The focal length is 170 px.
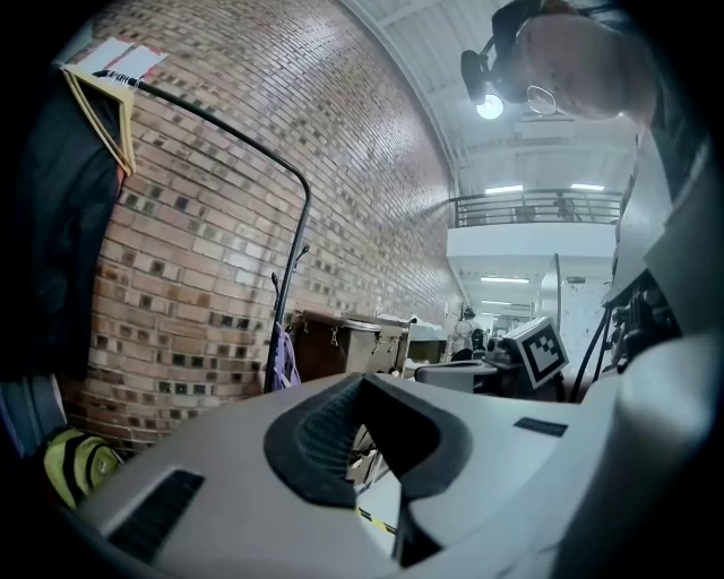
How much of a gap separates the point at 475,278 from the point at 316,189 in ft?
16.18

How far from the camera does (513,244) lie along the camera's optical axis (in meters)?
2.64

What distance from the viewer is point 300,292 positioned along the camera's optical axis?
32.69 inches

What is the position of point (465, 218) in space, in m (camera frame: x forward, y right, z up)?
(3.401, 2.333, 1.593)

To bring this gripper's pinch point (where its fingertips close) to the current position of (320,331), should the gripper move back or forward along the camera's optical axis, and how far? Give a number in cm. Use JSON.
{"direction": "forward", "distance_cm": 54.2}

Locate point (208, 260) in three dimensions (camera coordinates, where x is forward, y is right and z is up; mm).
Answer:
(507, -574, 104)

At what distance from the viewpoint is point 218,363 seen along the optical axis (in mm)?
534

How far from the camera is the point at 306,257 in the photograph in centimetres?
84.5

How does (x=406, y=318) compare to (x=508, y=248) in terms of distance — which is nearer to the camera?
(x=406, y=318)

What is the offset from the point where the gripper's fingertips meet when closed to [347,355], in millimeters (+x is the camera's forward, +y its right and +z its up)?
(438, -58, -171)

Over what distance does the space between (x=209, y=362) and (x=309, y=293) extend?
1.816 ft

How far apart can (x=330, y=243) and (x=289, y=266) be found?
46.8 cm

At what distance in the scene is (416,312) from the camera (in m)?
2.09

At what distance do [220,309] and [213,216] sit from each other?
359 millimetres

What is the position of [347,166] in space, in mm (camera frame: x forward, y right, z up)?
(1030, -104, 840)

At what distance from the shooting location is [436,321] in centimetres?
288.0

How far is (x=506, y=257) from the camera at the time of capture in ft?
8.98

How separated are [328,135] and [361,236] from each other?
2.387 feet

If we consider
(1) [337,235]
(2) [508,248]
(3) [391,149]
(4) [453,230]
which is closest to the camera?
(1) [337,235]

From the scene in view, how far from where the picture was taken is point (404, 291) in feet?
5.77

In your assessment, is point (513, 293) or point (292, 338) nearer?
point (292, 338)

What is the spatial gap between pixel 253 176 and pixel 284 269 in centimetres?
44.7

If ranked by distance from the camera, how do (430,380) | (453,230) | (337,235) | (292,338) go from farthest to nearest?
(453,230)
(337,235)
(292,338)
(430,380)

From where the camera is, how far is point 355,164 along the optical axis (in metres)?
1.09

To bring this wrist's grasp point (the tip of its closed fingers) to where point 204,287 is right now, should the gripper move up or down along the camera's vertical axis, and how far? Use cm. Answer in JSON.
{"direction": "up", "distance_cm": 5.6}

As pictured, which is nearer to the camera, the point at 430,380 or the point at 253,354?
the point at 430,380

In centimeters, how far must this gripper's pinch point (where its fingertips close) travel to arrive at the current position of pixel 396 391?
2.8
